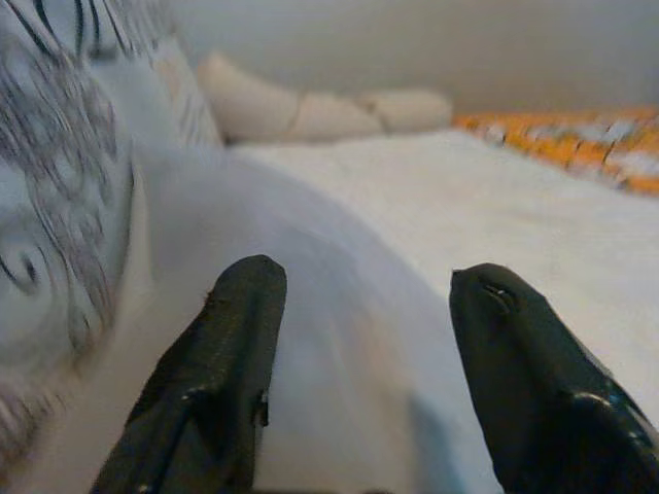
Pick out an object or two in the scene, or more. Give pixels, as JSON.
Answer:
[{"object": "pillow", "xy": [309, 309]}]

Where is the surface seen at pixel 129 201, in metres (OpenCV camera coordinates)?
(-0.118, -0.028, 0.246)

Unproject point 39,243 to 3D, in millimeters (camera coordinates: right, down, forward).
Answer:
(-102, -2, 147)

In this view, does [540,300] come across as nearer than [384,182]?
Yes

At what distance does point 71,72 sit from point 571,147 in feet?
3.637

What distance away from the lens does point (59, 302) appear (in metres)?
0.153

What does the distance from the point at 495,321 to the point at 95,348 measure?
162 millimetres

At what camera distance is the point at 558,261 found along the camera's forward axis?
0.561 m

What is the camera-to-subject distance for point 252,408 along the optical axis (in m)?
0.067

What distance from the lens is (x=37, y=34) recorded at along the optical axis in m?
0.177

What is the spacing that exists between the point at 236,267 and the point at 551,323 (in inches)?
2.45

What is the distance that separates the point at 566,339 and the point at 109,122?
0.253m

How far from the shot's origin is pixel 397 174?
85.7 centimetres

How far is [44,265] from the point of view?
0.485 feet

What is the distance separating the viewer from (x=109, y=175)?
8.78 inches

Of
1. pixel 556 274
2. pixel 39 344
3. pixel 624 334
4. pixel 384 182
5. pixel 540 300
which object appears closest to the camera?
pixel 540 300

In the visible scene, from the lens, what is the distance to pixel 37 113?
0.162 metres

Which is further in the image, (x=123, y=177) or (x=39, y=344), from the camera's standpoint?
(x=123, y=177)
